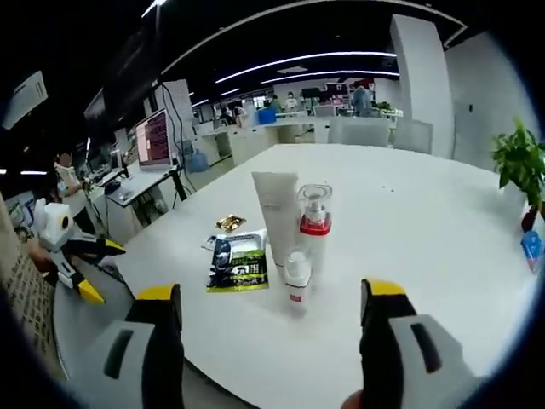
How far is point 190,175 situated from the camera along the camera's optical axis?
347.8 centimetres

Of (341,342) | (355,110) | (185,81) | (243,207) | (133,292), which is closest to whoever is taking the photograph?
(341,342)

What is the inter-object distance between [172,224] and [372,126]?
1256mm

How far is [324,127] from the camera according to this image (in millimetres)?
2109

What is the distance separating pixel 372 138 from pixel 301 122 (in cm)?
165.5

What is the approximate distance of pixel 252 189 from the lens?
62.8 cm

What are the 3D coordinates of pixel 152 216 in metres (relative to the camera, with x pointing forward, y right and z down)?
(1.742, -1.355, 0.147)

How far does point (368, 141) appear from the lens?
1029mm

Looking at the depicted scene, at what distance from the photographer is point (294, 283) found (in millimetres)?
187

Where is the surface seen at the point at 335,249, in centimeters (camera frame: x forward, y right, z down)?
(32.9, 12.7, 8.9)

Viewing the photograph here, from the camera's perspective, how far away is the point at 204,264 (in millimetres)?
347

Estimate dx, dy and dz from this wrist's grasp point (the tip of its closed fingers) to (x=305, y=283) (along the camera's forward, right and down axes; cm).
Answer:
(5.7, 2.8, 3.4)

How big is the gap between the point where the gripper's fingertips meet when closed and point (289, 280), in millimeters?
69

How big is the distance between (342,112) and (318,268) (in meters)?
4.43

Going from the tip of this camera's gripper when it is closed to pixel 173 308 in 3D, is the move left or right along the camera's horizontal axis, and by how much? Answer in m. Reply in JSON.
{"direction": "left", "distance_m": 0.060}

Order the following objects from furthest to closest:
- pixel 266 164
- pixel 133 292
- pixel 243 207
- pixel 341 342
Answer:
pixel 266 164
pixel 243 207
pixel 133 292
pixel 341 342

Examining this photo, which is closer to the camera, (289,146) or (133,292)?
(133,292)

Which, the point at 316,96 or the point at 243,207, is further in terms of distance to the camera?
the point at 316,96

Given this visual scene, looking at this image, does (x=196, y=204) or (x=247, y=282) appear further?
(x=196, y=204)

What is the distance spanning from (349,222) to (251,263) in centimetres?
23.8

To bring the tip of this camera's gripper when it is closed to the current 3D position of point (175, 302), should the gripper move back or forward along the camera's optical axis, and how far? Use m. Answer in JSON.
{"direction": "back", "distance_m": 0.049}

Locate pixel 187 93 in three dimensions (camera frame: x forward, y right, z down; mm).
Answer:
(3776, -2229, -2985)

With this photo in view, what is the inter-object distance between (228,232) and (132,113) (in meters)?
5.30

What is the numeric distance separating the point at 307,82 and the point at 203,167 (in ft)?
13.33

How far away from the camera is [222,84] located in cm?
456.5

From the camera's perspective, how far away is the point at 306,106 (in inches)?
173.19

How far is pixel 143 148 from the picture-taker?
0.66 metres
